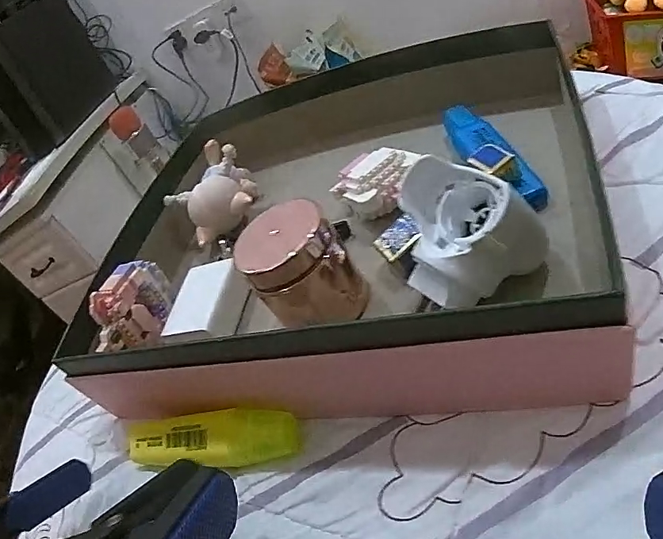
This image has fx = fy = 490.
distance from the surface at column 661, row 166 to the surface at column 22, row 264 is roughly 129 cm
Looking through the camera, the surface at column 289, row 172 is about 37 cm away.
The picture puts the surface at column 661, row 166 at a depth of 21 cm.
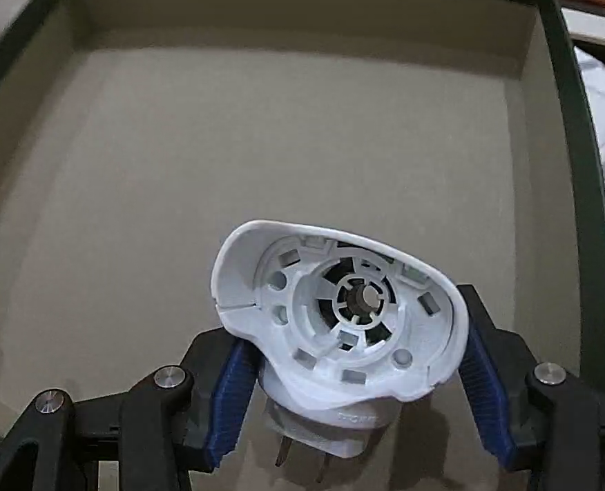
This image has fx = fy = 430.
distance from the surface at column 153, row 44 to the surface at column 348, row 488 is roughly 25 cm
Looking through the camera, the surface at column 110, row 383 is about 15 cm away.
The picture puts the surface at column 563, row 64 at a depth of 13 cm.
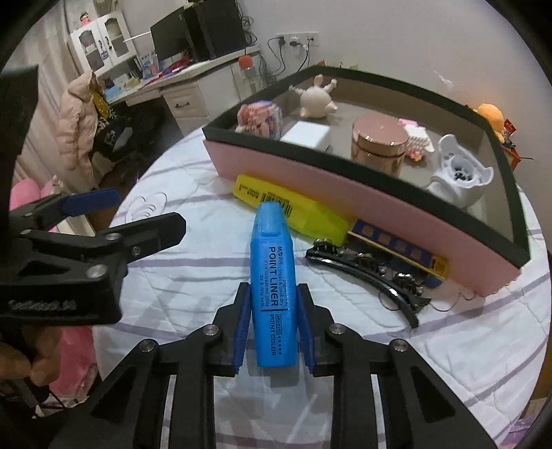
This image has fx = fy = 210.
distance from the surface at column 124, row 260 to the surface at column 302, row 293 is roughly 9 cm
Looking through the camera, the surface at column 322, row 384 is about 10 cm away.
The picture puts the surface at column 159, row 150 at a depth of 148 cm.
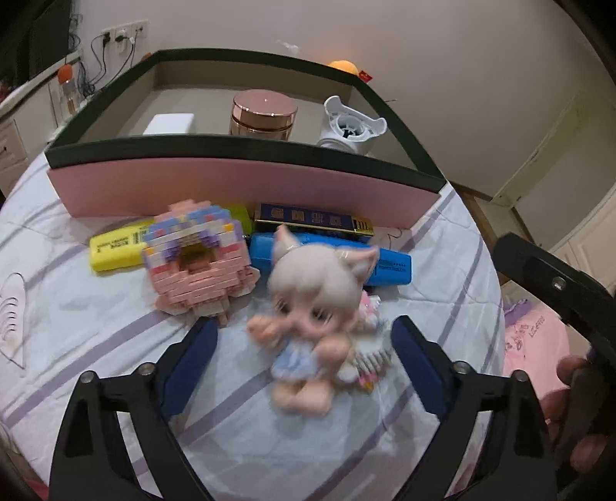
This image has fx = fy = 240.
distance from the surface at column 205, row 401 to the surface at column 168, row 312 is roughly 5 cm
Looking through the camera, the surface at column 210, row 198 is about 13 cm away.
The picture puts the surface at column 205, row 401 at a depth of 9 cm.
